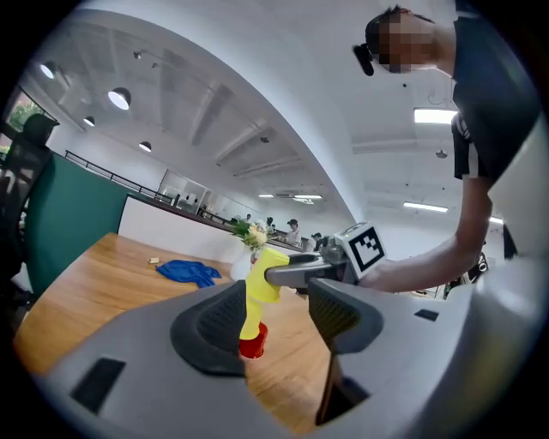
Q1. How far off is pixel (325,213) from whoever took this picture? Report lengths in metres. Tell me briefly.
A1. 5.1 m.

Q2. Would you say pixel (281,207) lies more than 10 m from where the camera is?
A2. no

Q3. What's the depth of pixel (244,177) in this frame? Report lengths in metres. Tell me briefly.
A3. 5.6 m from the camera.

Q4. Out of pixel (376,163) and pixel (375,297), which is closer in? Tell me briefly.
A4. Pixel (375,297).

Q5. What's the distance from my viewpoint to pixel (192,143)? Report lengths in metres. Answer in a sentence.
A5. Pixel (192,143) sits about 4.1 m away.

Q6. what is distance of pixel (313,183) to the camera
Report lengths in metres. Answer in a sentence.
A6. Its depth is about 4.5 m.

